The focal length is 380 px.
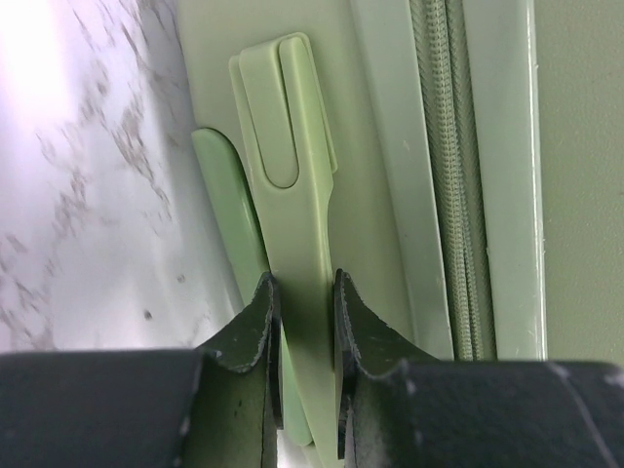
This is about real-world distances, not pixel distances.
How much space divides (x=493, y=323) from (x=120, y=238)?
144mm

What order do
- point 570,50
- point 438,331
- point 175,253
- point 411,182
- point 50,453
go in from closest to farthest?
point 50,453
point 570,50
point 411,182
point 438,331
point 175,253

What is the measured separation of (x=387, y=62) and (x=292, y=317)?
0.289ft

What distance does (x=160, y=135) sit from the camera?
0.170 m

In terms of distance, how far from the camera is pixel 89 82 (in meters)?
0.143

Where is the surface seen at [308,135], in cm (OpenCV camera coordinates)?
(-0.3, -3.0, 11.3)

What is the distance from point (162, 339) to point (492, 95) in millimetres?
155

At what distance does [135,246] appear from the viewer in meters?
0.156

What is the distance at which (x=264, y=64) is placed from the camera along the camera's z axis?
0.357ft

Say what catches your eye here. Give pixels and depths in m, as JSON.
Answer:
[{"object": "zipper", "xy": [453, 195], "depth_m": 0.115}]

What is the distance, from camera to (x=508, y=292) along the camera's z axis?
0.402 ft

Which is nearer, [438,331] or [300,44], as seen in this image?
[300,44]

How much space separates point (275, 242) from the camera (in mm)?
128

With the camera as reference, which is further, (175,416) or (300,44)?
(300,44)

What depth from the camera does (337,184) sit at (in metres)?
0.131

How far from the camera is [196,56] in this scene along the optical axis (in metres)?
0.138

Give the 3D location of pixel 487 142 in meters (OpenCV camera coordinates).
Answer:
(0.048, -0.026, 0.106)

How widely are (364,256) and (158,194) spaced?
96 mm
